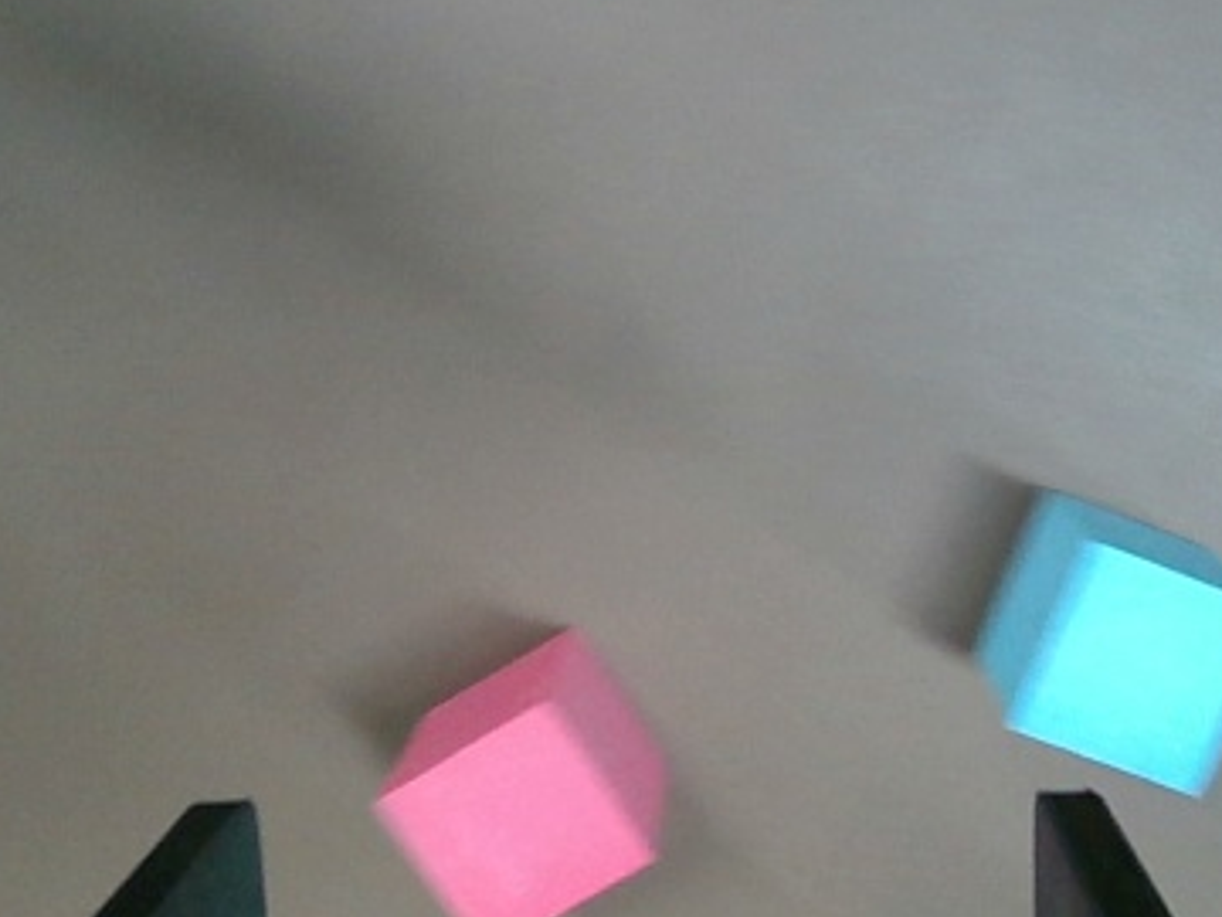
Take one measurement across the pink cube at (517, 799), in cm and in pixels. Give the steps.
Actual size ~ 8.3 cm
Edge pixels: (415, 862), (642, 725)
Size in the image = sqrt((642 - 415)**2 + (862 - 725)**2) = 265 px
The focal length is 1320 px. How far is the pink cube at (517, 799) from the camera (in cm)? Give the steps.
Depth = focal length * actual size / size in the image = 1320 * 8.3 / 265 = 41.3 cm
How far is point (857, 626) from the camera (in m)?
0.434
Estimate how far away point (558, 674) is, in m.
0.404
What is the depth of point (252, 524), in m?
0.431
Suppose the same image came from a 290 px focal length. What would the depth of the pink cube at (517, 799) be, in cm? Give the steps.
Depth = focal length * actual size / size in the image = 290 * 8.3 / 265 = 9.1 cm
